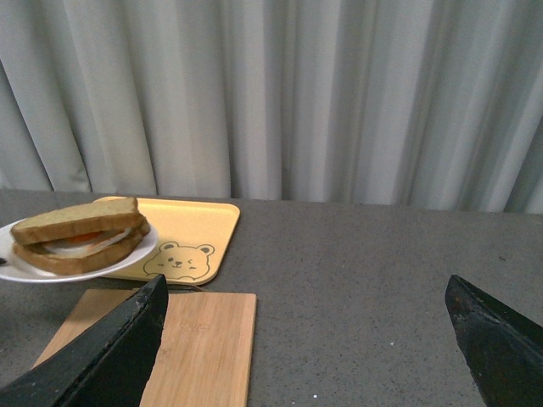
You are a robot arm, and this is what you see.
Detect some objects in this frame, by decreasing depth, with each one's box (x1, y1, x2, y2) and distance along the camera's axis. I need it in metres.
yellow bear tray: [107, 198, 240, 285], 0.591 m
sandwich: [10, 198, 150, 275], 0.414 m
white plate: [0, 220, 159, 283], 0.379 m
wooden cutting board: [36, 289, 256, 407], 0.376 m

